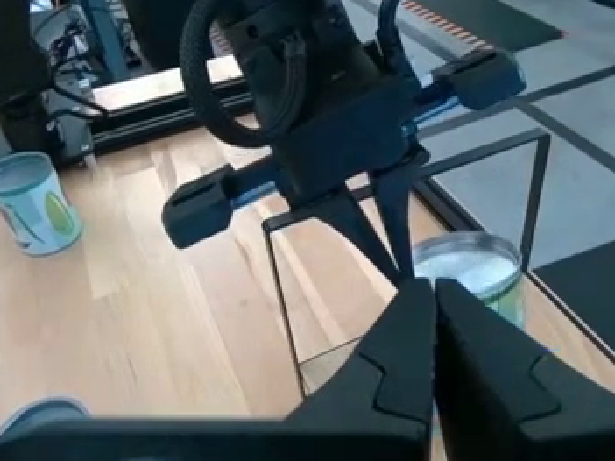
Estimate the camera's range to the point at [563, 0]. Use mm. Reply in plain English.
The point at [563, 0] lies at roughly 3086mm from the camera.
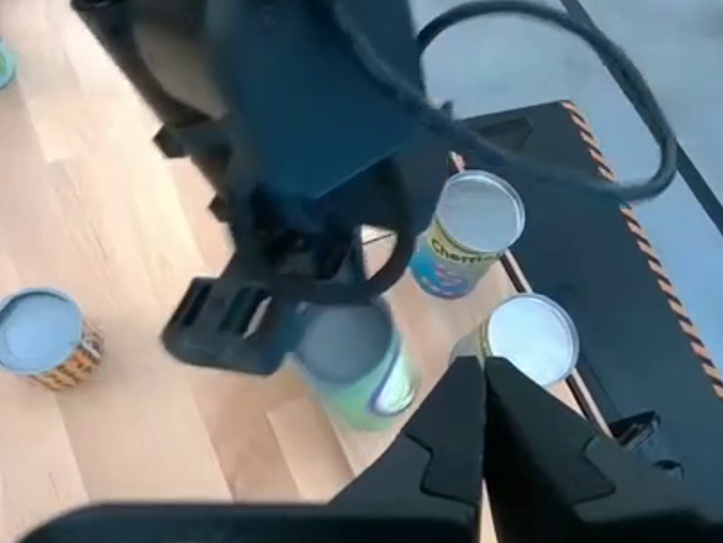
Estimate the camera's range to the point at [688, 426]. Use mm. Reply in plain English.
The point at [688, 426] lies at roughly 1420mm from the camera.
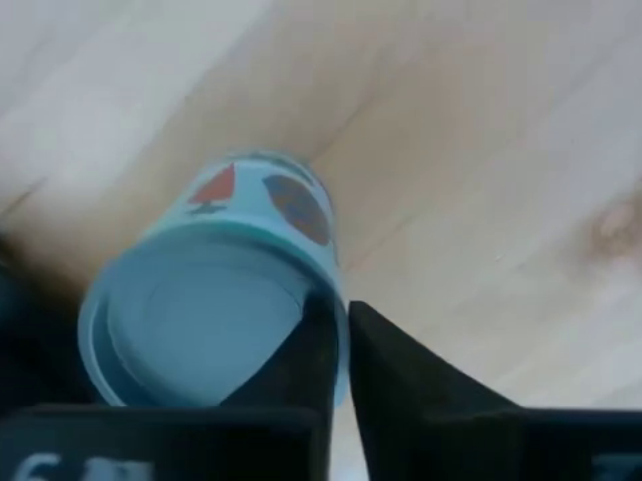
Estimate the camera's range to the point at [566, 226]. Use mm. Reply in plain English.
The point at [566, 226] lies at roughly 172mm from the camera.
